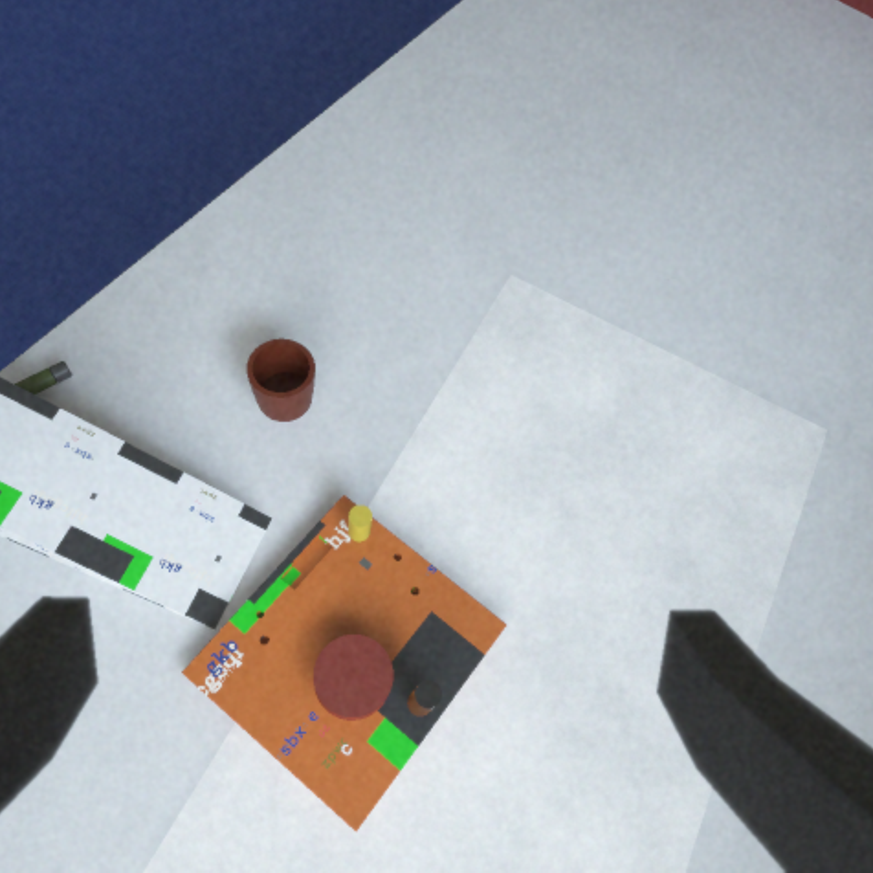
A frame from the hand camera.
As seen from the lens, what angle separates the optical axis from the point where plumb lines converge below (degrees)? 26°
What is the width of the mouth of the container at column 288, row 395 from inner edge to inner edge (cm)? 3.4 centimetres
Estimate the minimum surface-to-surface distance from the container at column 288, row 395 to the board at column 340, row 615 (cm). 6.1 centimetres
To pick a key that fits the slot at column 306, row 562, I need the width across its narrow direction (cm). 1.1 centimetres
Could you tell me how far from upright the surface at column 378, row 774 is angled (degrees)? 90°
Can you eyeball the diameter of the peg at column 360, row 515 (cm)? 1.3 centimetres
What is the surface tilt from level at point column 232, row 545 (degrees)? 17°
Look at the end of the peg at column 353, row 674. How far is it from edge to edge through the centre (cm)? 4.1 centimetres
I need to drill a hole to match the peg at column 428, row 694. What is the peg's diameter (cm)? 1.3 centimetres
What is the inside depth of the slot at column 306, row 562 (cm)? 0.4 centimetres
